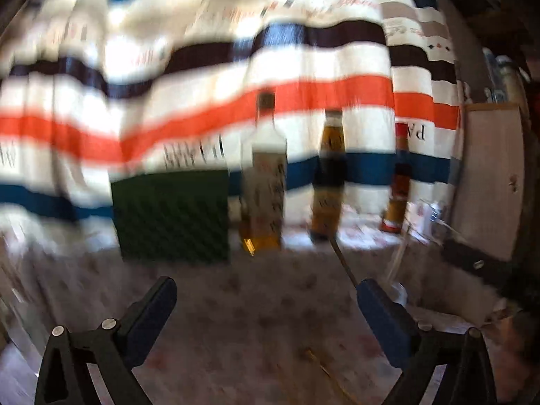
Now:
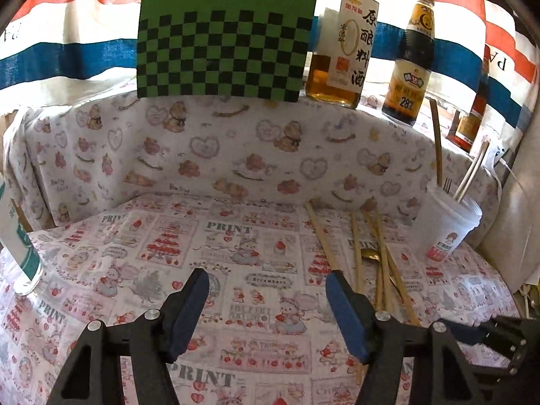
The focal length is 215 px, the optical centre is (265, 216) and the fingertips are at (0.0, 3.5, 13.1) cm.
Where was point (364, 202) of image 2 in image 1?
[304, 311]
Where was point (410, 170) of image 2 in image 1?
[337, 278]
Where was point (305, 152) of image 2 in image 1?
[246, 291]
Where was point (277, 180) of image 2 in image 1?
[229, 311]
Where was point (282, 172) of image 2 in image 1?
[232, 306]
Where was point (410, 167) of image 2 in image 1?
[336, 276]
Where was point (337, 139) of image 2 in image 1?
[268, 277]
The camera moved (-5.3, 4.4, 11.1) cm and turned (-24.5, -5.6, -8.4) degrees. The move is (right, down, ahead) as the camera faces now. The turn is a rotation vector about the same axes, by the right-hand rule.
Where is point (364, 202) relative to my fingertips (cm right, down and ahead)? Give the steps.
In image 1: (304, 311)
Lens distortion: too large to triangulate
Depth by eye ≈ 29.7 cm
Right of the camera ≈ 14.9 cm
Down from the camera ≈ -2.1 cm
From the fingertips = (right, down, depth) - fingertips = (14.9, -2.1, 29.7) - (0.0, 3.5, 13.1) = (14.9, -5.6, 16.6) cm
If I closed now, would that point be between the fingertips? no
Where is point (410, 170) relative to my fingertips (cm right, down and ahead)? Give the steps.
In image 1: (337, 278)
Lens distortion: too large to triangulate
Depth by eye ≈ 25.8 cm
Right of the camera ≈ 21.3 cm
Down from the camera ≈ -6.8 cm
From the fingertips = (right, down, depth) - fingertips = (21.3, -6.8, 25.8) - (0.0, 3.5, 13.1) = (21.3, -10.3, 12.7) cm
If I closed now, would that point be between the fingertips? no
